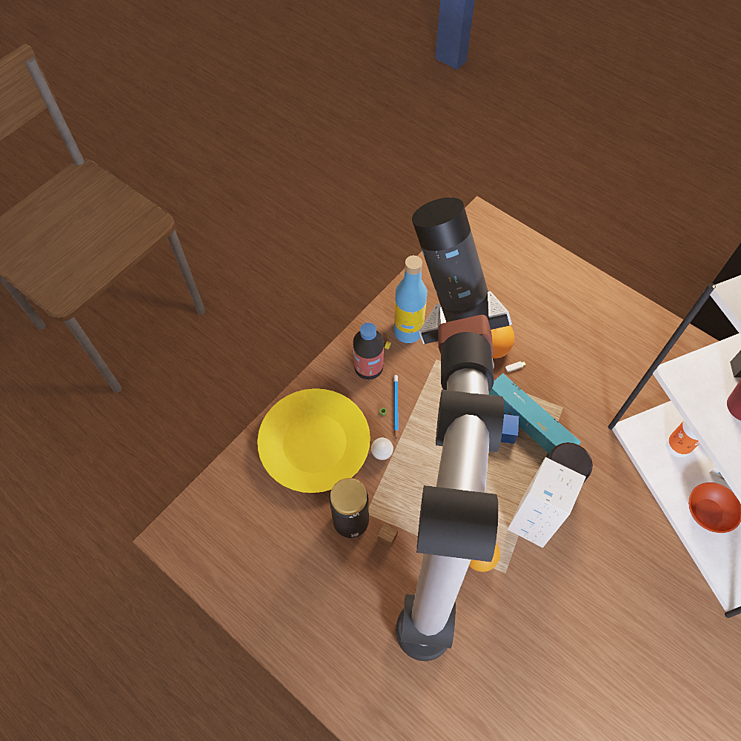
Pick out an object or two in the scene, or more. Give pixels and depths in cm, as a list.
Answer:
- box (531, 416): 133.0 cm
- pencil (396, 404): 138.4 cm

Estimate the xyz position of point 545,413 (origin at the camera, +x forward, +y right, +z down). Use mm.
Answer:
(1333, 326, 79)

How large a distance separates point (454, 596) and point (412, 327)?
0.619 metres

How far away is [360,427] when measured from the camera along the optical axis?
4.428 ft

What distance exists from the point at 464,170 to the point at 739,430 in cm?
187.0

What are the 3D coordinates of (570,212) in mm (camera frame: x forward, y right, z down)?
(2651, 739, -585)

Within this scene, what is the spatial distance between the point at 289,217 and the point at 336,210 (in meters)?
0.174

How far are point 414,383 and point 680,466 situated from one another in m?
0.515

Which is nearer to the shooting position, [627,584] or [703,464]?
[627,584]

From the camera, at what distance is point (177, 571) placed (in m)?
1.241

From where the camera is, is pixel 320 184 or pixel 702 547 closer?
pixel 702 547

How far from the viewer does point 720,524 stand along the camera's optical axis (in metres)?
1.256

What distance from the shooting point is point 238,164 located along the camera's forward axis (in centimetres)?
277.2

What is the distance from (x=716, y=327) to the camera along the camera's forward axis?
7.414ft

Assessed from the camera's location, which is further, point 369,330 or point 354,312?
point 354,312

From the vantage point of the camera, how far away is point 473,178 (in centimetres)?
273.2

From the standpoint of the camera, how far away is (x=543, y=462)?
1.123 meters

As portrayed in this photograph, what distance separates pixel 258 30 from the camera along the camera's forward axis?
3.149 meters
